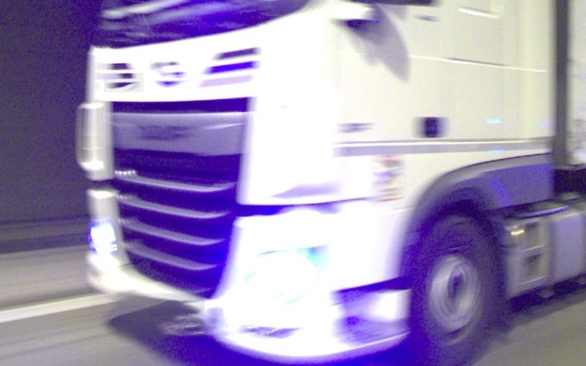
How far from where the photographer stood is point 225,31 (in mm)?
4375

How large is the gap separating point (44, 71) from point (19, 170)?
4.63 ft

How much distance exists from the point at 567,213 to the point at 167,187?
3121 millimetres

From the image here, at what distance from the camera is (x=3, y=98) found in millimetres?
8901

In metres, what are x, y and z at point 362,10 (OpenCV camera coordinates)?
(0.38, -0.92, 3.67)

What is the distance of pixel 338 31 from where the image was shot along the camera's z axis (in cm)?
369

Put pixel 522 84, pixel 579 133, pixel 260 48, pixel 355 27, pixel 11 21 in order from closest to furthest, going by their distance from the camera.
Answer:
pixel 355 27 → pixel 260 48 → pixel 522 84 → pixel 579 133 → pixel 11 21

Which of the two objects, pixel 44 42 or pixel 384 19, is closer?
pixel 384 19

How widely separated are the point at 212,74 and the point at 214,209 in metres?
0.88

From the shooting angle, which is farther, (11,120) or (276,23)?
(11,120)

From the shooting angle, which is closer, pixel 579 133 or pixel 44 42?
pixel 579 133

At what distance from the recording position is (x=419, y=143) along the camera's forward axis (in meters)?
3.95

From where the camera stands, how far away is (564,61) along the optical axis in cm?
543

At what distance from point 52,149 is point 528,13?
6.91 meters

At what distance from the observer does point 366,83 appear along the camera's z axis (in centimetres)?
377

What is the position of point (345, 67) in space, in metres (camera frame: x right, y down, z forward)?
(0.29, -0.61, 3.69)

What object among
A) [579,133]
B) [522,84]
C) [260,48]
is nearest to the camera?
[260,48]

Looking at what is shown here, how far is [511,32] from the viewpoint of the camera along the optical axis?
4.68m

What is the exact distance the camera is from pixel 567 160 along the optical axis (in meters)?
5.46

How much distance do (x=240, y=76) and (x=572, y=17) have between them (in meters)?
2.92

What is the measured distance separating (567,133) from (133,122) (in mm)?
3454

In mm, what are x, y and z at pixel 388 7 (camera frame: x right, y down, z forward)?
(544, -977, 3833)

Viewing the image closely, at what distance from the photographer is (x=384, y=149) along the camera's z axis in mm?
3703
